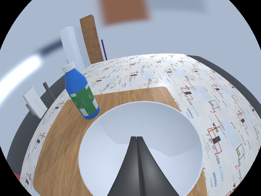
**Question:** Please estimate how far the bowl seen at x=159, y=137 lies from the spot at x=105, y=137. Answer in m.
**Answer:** Roughly 0.104 metres in a straight line.

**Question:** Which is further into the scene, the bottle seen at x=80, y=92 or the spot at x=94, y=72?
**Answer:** The spot at x=94, y=72 is the farther one.

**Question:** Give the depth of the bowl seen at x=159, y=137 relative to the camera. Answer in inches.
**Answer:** About 5.9 inches.

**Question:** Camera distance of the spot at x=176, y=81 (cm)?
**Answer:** Maybe 30.4 centimetres.

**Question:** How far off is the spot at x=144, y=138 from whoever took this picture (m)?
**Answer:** It's roughly 0.154 metres from the lens.

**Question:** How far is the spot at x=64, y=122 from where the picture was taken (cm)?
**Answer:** The spot at x=64, y=122 sits about 21.3 centimetres away.

